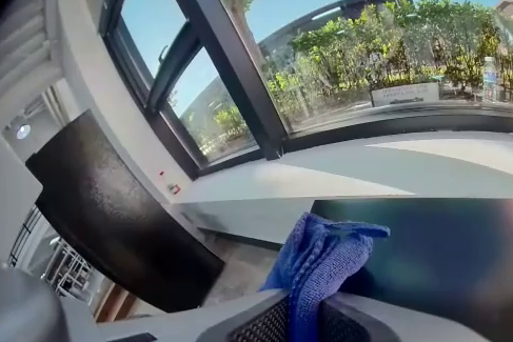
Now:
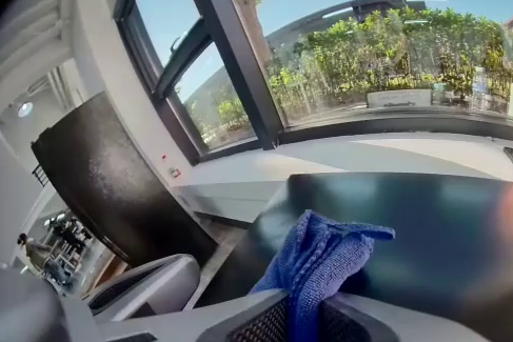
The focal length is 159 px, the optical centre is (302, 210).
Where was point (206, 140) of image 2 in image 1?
[206, 152]
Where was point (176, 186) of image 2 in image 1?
[176, 203]
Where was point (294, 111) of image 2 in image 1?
[294, 115]
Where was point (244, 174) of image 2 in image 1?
[248, 188]
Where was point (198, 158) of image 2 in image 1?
[198, 172]
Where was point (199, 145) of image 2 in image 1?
[198, 158]
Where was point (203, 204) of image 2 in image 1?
[207, 221]
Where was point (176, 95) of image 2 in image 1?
[170, 107]
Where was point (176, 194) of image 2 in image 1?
[176, 211]
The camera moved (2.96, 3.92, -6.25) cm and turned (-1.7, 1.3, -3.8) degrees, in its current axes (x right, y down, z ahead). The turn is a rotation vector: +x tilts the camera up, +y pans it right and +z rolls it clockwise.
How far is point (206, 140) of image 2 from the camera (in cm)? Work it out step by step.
In image 1: (206, 152)
Lens distortion: too large to triangulate
Estimated depth ≈ 111.2 cm
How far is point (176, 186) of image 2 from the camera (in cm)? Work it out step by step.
In image 1: (176, 203)
Lens distortion: too large to triangulate
Estimated depth ≈ 99.8 cm
